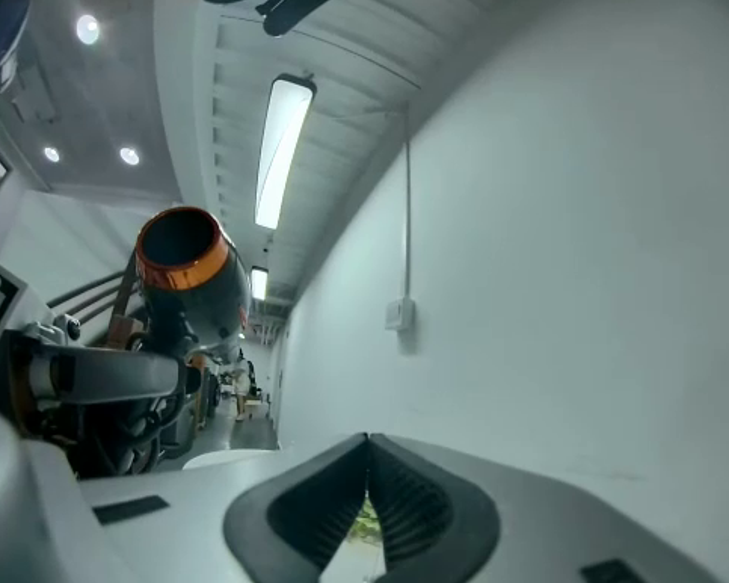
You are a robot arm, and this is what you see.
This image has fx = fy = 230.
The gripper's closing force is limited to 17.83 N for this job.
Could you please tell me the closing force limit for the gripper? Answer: 17.83 N
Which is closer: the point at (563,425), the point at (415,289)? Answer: The point at (563,425)
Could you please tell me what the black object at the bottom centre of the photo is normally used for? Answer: Gripping and holding things
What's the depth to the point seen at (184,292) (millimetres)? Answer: 116 millimetres
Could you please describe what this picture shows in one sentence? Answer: A wide-angle view from just behind a black gripper shows a long indoor space with a white wall on the right, ceiling lights above, and a dark cylinder with an orange rim among mechanical parts on the left.
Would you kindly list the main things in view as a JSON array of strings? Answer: ["black gripper fingers", "dark cylinder with an orange rim", "mechanical arm parts", "ceiling lights", "white wall", "small white wall box", "thin vertical conduit"]
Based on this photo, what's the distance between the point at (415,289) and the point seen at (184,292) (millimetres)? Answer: 611 millimetres
